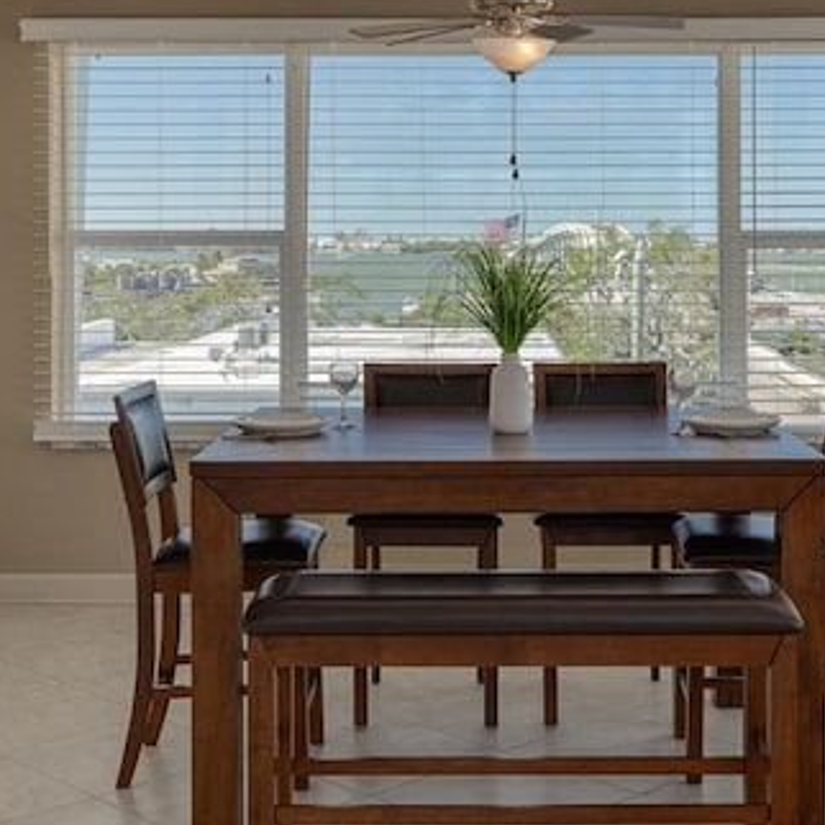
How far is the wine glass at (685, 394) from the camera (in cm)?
423.4
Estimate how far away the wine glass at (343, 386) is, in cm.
423.0
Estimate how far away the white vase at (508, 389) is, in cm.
403.1
